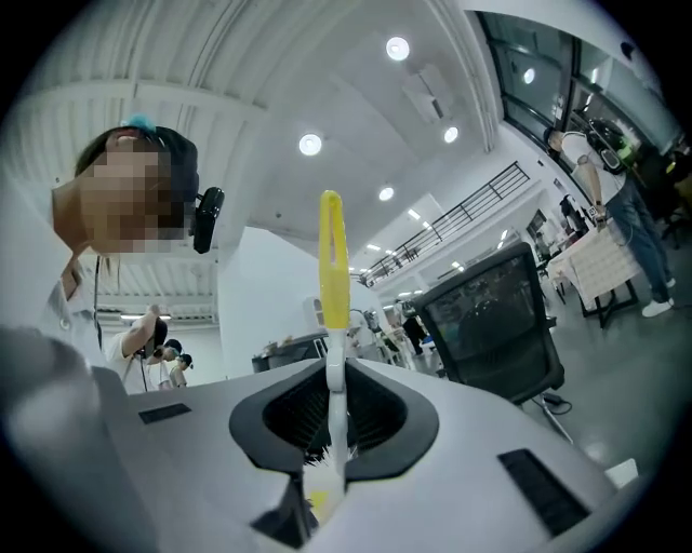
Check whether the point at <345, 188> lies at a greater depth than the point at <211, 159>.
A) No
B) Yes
B
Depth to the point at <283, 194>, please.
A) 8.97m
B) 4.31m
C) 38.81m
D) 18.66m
B
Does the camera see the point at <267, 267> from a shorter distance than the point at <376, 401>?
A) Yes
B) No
B
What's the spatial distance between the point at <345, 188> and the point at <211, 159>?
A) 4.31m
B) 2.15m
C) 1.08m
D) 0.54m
A
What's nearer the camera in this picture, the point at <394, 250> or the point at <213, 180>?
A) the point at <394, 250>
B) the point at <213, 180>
B
